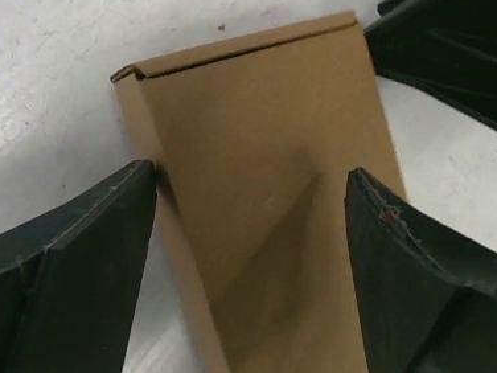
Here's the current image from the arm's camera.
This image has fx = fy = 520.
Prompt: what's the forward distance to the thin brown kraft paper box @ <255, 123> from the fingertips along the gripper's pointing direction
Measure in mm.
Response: 19 mm

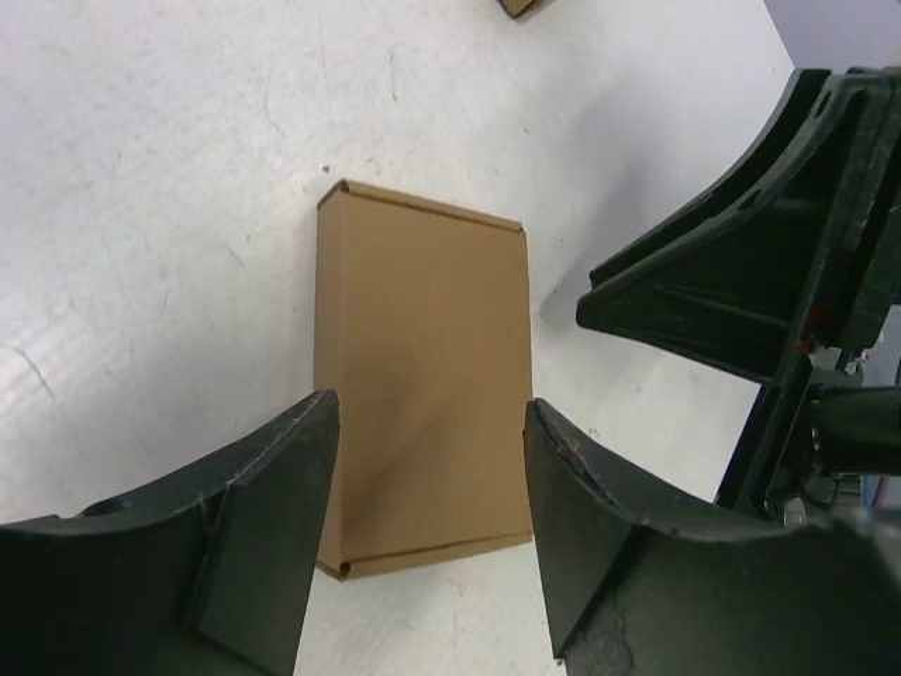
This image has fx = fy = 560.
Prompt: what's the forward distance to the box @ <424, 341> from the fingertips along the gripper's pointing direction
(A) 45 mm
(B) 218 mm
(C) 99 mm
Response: (A)

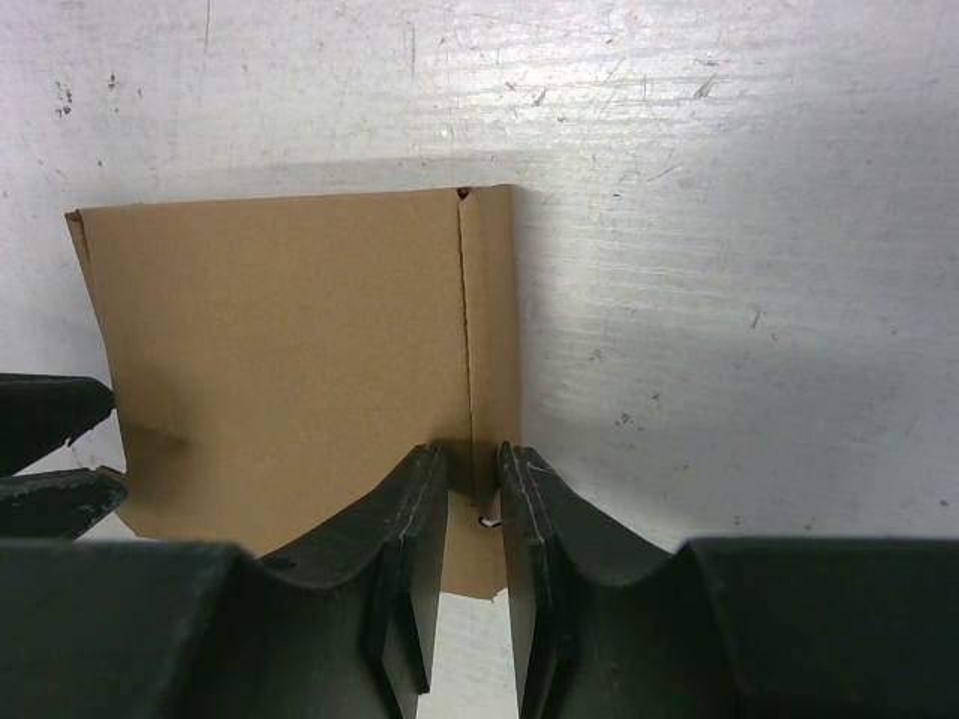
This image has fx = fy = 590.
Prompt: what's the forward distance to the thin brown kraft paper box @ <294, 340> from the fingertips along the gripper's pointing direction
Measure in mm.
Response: 20 mm

